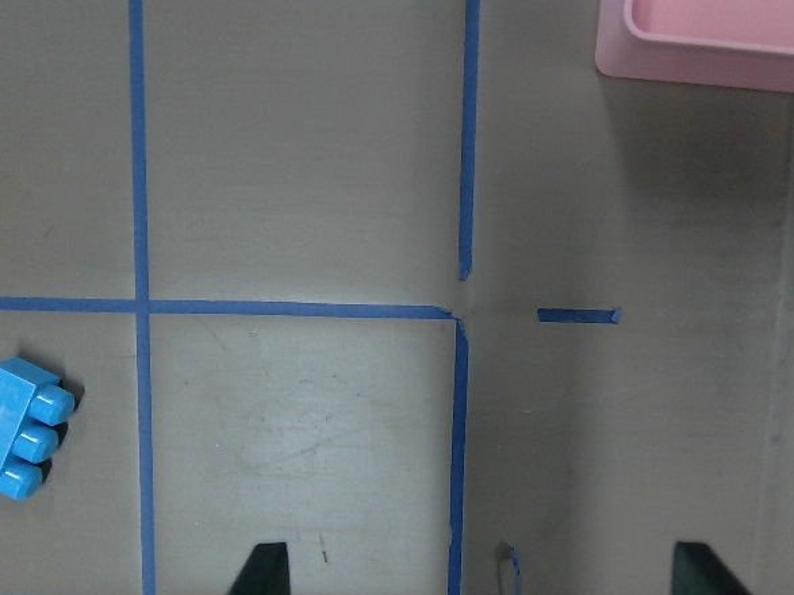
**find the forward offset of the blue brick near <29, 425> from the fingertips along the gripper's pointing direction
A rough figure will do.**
291 mm

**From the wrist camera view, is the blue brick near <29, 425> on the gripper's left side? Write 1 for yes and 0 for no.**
1

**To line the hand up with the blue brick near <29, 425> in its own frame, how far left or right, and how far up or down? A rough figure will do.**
313 mm to the left / 48 mm down

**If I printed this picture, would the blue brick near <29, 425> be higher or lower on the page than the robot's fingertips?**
higher

